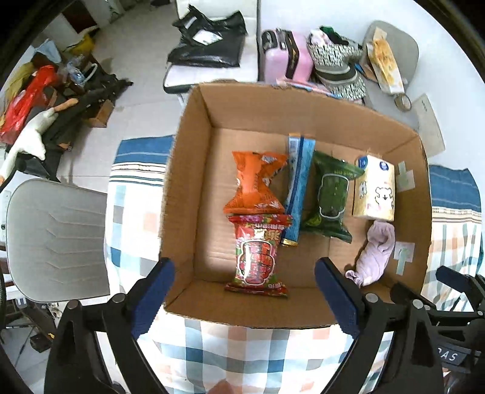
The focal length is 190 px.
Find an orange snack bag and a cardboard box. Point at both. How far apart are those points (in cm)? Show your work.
Orange snack bag: at (256, 168), depth ≈ 21.5 cm
Cardboard box: at (224, 118), depth ≈ 24.5 cm
Difference in the image plane ≈ 9.2 cm
Depth difference = 24.5 - 21.5 = 3.0 cm
Total distance = √(difference in the image plane² + depth difference²) = √(9.2² + 3.0²) = 9.7 cm
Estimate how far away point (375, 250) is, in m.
0.214
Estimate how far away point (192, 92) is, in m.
0.175
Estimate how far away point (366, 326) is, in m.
0.049
